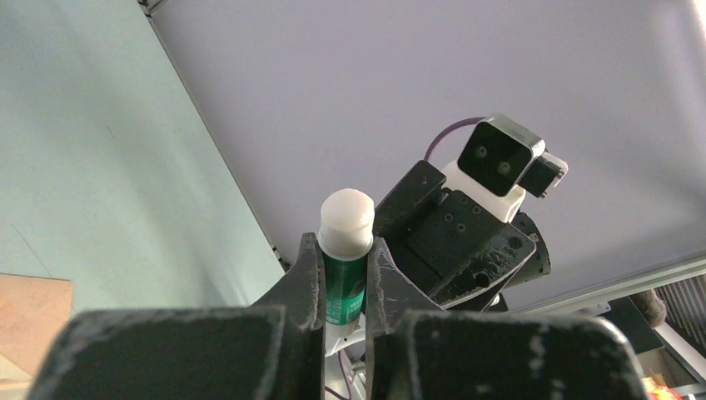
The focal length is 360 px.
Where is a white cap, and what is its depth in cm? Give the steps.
Pixel: (349, 204)
Edges: (320, 222), (372, 226)
Apparent size = sqrt((372 - 320)^2 + (226 - 222)^2) = 52 px
Real size: about 1.7 cm
Depth = focal length * real size / apparent size = 360 * 1.7 / 52 = 11.8 cm
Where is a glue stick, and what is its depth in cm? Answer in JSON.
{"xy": [344, 237], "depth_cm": 11.6}
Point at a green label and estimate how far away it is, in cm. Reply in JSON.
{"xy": [344, 271], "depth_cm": 10.5}
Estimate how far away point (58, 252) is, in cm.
42.9
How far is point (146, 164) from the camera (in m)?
0.61
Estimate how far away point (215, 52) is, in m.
0.85
